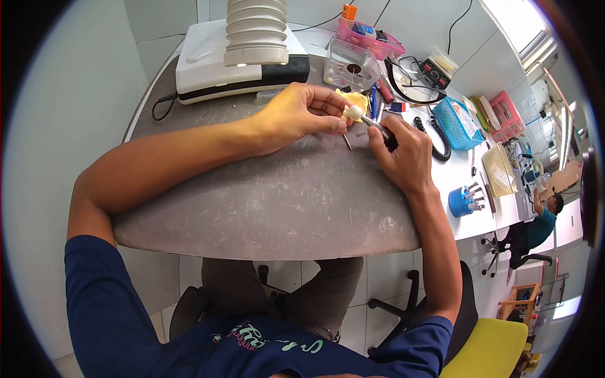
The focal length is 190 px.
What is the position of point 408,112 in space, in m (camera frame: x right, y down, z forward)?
(0.243, -0.189, 0.353)

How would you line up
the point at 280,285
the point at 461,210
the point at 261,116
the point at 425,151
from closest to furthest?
the point at 261,116 → the point at 425,151 → the point at 461,210 → the point at 280,285

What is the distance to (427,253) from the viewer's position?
24.9 centimetres

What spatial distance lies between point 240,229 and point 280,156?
104 millimetres

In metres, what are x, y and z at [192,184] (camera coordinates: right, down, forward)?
(-0.130, -0.014, 0.209)

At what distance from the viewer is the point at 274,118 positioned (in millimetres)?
189

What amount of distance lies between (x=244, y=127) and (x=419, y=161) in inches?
8.75

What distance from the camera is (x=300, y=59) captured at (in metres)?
0.228

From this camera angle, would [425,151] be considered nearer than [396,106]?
Yes

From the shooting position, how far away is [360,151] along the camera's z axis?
0.911ft

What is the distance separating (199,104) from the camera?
238mm

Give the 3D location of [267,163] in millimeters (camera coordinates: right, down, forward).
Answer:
(-41, -41, 238)

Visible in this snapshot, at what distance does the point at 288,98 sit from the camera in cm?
19.7

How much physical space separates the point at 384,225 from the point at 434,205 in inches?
3.42

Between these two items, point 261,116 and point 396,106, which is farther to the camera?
point 396,106

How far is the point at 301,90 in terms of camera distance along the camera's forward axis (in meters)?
0.202

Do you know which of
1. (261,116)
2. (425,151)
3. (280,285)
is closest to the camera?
(261,116)

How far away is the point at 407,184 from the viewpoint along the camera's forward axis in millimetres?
243

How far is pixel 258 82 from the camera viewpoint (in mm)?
231

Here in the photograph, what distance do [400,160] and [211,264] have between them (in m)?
0.497

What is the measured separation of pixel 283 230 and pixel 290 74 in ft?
0.701

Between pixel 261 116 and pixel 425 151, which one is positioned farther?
pixel 425 151

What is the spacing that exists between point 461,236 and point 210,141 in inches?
18.27
